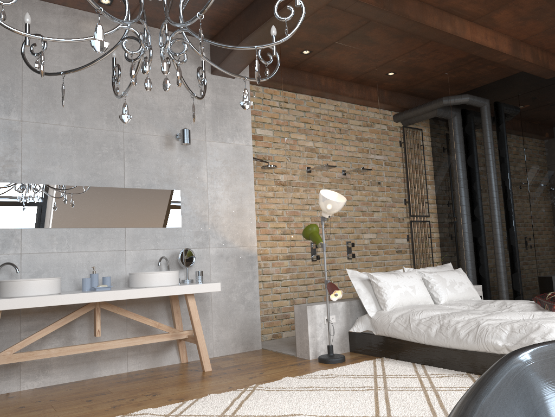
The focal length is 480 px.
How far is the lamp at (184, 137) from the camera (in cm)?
483.0
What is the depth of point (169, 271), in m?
4.487
